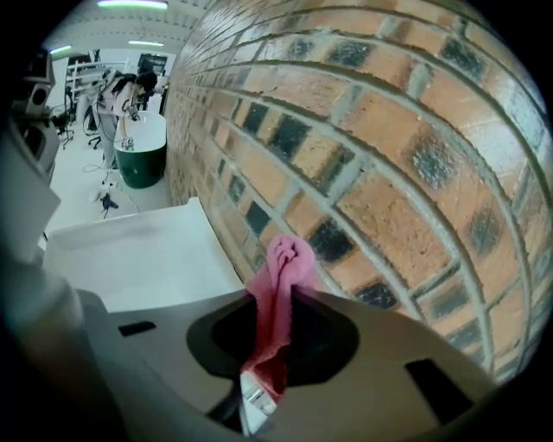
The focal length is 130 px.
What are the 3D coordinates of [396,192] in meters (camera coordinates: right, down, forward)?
(0.097, -0.022, 0.082)

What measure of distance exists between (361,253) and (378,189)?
61mm

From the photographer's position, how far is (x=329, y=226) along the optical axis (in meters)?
0.128

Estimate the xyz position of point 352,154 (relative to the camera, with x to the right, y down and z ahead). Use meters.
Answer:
(0.068, -0.058, 0.099)

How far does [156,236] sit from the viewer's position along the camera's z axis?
0.286 metres

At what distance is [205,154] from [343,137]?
34.7cm

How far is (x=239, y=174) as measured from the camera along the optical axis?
0.703 feet

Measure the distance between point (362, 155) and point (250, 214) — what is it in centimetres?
17.5

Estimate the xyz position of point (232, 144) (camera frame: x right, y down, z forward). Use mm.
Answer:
(-80, -139, 215)

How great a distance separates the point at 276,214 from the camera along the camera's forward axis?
0.571 ft

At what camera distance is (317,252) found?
0.467 feet

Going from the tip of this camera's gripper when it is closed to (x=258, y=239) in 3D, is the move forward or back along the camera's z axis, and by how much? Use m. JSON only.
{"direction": "forward", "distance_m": 0.105}

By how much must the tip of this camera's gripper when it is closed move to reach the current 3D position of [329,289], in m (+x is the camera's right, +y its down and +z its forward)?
(0.071, 0.031, 0.033)

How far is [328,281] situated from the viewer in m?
0.138

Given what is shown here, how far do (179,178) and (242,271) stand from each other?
0.686 metres

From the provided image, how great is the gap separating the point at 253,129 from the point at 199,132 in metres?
0.293

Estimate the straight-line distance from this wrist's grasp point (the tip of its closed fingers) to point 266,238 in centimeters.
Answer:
9.5

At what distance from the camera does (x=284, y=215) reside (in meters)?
0.165

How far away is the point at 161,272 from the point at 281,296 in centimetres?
33.0

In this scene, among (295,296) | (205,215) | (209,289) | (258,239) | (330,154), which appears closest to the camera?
(295,296)

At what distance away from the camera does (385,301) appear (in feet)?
0.314

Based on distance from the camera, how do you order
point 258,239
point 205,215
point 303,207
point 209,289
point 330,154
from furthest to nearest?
point 205,215
point 209,289
point 258,239
point 303,207
point 330,154

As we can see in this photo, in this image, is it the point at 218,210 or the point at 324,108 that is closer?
the point at 324,108

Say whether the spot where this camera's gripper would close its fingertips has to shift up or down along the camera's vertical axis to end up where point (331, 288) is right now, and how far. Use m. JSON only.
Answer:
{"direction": "down", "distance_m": 0.029}

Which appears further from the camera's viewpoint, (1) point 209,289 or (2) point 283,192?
(1) point 209,289

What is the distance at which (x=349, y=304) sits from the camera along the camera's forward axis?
0.065 m

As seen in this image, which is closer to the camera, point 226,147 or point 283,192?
point 283,192
